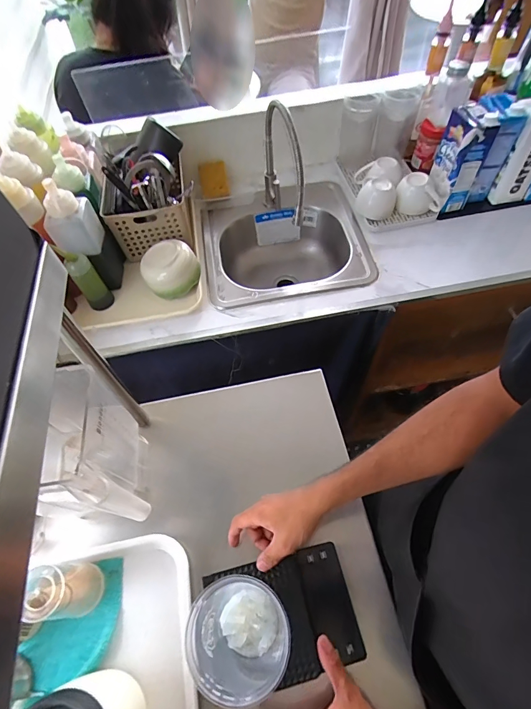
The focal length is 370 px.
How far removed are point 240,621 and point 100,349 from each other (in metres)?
0.526

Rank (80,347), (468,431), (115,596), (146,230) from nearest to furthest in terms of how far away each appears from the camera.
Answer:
(468,431), (80,347), (115,596), (146,230)

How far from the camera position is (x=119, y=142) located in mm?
821

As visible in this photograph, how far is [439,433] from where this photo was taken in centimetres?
40.6

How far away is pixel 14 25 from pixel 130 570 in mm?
1634

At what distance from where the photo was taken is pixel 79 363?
43.9 cm

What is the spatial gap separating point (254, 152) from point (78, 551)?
88.8cm

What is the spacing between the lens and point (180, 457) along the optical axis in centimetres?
65.1

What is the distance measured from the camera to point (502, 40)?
82.5cm

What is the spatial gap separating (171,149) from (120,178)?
149mm

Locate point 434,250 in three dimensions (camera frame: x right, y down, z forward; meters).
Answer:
(0.404, -0.247, 0.878)

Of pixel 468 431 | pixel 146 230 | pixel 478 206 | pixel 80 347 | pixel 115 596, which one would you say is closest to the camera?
pixel 468 431

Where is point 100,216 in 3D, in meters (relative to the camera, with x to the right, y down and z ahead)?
(-0.329, -0.274, 0.731)

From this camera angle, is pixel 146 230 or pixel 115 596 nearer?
pixel 115 596

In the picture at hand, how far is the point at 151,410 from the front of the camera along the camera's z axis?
639mm

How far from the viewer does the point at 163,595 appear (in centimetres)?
49.1

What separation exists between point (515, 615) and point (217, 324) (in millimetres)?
616

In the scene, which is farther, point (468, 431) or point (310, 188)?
point (310, 188)

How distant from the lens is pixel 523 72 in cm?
84.3

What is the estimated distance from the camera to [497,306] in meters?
0.825

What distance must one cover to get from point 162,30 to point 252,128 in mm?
364

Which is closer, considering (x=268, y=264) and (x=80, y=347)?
(x=80, y=347)

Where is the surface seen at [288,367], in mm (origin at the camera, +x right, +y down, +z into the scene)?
(55, 32, 885)
